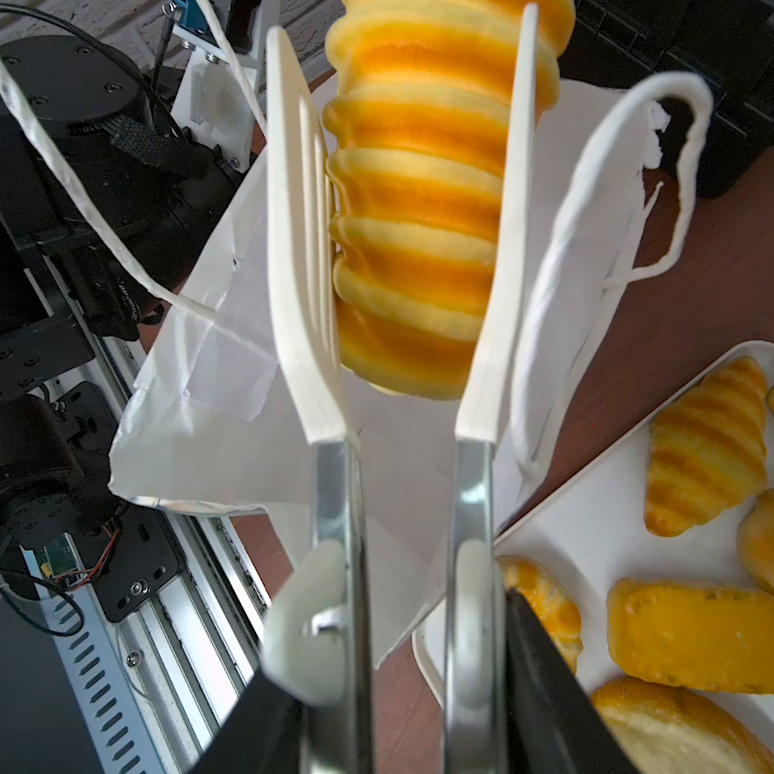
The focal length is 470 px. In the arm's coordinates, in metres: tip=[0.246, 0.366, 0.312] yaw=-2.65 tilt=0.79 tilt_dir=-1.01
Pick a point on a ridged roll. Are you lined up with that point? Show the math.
Ridged roll: pixel (421, 44)
Going straight down, the gripper lands at: (441, 553)
Offset right in the image ≈ 0.001 m
Offset up in the image ≈ 0.120 m
Image right, in the arm's axes = (cos(yaw), sin(yaw)) = (cos(-2.65), sin(-2.65)) = (-0.882, -0.472)
Image up, in the arm's axes = (-sin(yaw), cos(yaw)) = (0.472, -0.882)
Move = offset right × image right + offset up × image up = 0.001 × (-0.882, -0.472) + 0.120 × (0.472, -0.882) = (0.056, -0.106) m
Target = tip + move = (0.246, 0.366) + (0.056, -0.106) = (0.302, 0.260) m
Distance to move = √(0.056² + (-0.106)²) = 0.120 m
Lined up (within 0.02 m)? 0.120 ≥ 0.02, so no
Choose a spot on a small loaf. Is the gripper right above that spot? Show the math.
Small loaf: pixel (704, 637)
Going straight down, the gripper lands at: (441, 553)
Offset right in the image ≈ 0.171 m
Offset up in the image ≈ -0.043 m
Image right, in the arm's axes = (cos(yaw), sin(yaw)) = (cos(-2.65), sin(-2.65)) = (-0.882, -0.472)
Image up, in the arm's axes = (-sin(yaw), cos(yaw)) = (0.472, -0.882)
Move = offset right × image right + offset up × image up = 0.171 × (-0.882, -0.472) + (-0.043) × (0.472, -0.882) = (-0.171, -0.043) m
Target = tip + move = (0.246, 0.366) + (-0.171, -0.043) = (0.075, 0.323) m
Distance to move = √((-0.171)² + (-0.043)²) = 0.176 m
Lined up (within 0.02 m)? 0.176 ≥ 0.02, so no
